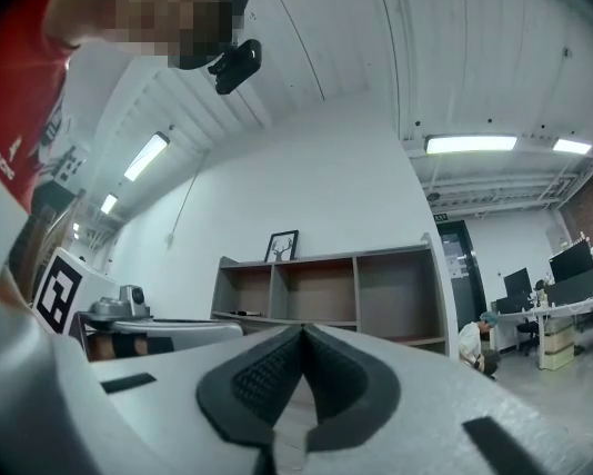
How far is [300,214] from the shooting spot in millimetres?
880

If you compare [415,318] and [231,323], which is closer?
[231,323]

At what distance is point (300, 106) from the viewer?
1.482 m

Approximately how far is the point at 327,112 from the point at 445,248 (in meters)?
3.317

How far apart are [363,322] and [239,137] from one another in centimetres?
210.1

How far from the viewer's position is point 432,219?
23.06 inches

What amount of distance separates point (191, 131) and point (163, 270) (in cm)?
167.0

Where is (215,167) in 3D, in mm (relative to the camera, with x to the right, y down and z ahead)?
(-858, -747, 1628)

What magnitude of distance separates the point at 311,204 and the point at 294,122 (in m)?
1.001

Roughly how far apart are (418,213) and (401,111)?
4.944ft

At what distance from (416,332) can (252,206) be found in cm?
108.2

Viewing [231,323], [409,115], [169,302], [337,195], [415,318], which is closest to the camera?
[231,323]

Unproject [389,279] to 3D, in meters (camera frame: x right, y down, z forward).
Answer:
(0.348, 0.158, 0.567)

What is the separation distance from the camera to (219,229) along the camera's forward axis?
1.133 meters

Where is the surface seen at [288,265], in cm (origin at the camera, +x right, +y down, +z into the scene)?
(-3.3, 10.9, 64.8)

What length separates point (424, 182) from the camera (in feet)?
6.587

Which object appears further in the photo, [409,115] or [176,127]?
[176,127]

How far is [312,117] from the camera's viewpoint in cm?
129.0

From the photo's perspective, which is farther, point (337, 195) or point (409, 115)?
point (409, 115)

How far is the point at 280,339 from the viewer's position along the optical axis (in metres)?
0.085

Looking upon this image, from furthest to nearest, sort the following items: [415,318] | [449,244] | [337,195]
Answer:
[449,244], [337,195], [415,318]

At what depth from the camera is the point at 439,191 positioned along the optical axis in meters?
2.037

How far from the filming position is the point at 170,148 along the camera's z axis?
1873mm
